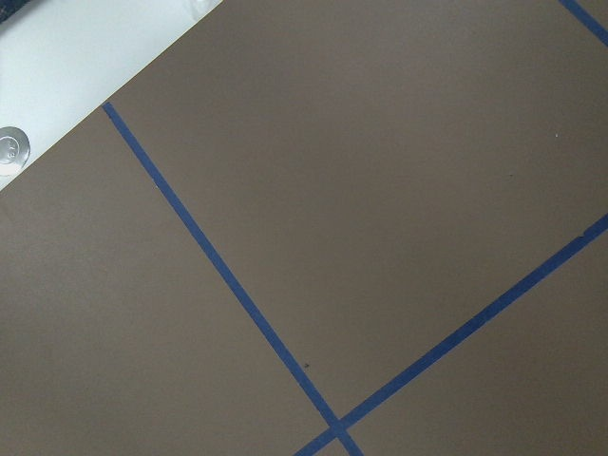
| camera range to point (x=30, y=238) | 47.1 centimeters |
| camera depth of point (x=237, y=359) | 42.0 centimeters |
| point-to-point distance point (x=564, y=417)–point (x=375, y=420) | 15.3 centimeters |
| point (x=193, y=127) depth | 46.0 centimeters |
| closer: point (x=213, y=22) or point (x=375, y=420) | point (x=375, y=420) |
| point (x=193, y=127) to point (x=237, y=359) dist | 23.1 centimeters |
| point (x=564, y=417) z-depth | 36.8 centimeters |
| camera range to point (x=390, y=351) | 39.9 centimeters |
